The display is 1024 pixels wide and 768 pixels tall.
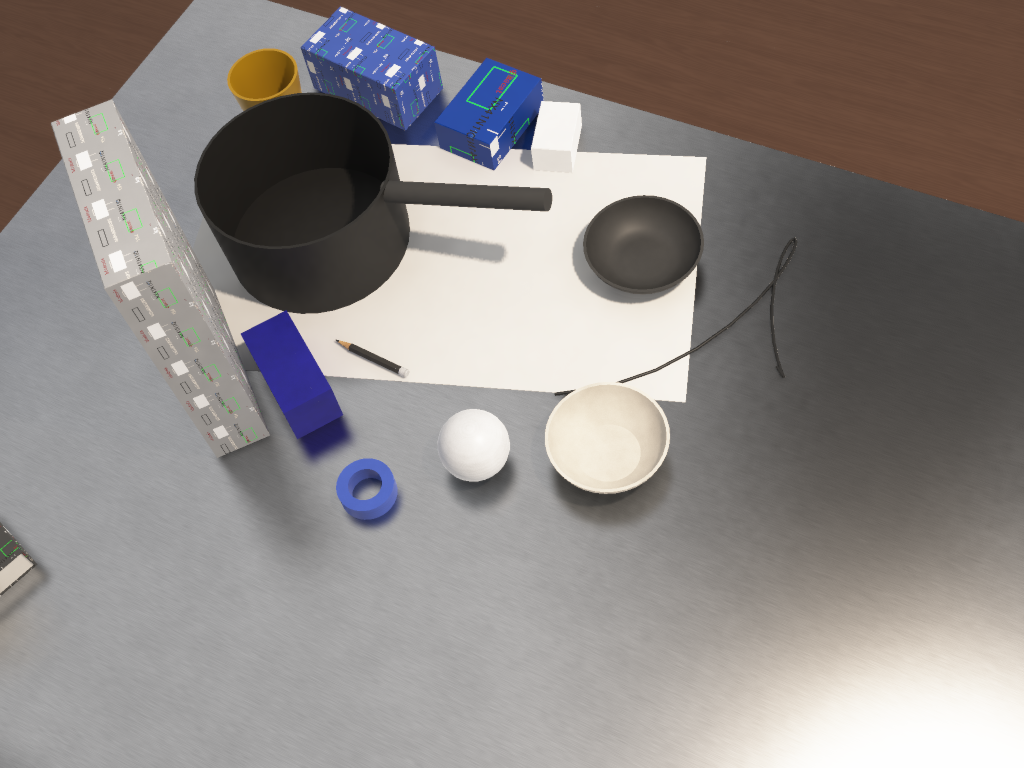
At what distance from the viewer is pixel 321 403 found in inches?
46.52

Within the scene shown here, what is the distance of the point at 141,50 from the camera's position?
8.018ft

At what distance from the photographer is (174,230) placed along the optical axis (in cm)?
112.3

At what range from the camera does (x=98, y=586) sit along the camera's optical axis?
45.26 inches

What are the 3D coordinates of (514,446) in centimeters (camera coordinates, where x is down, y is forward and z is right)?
(5.9, 117.9, 0.2)

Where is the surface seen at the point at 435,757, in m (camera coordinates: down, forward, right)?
(0.311, 1.038, -0.064)

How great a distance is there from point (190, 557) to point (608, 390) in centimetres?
41.8

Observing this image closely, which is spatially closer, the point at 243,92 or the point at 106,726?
the point at 106,726

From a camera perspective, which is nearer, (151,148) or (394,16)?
(151,148)

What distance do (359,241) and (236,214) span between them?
19.9 cm

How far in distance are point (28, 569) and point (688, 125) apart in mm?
813

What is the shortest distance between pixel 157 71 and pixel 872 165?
1.211m

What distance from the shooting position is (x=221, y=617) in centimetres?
112.1

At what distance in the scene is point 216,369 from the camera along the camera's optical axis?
1096mm

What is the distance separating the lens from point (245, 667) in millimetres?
1095

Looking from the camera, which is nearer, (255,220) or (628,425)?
(628,425)

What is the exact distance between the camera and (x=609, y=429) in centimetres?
117.3
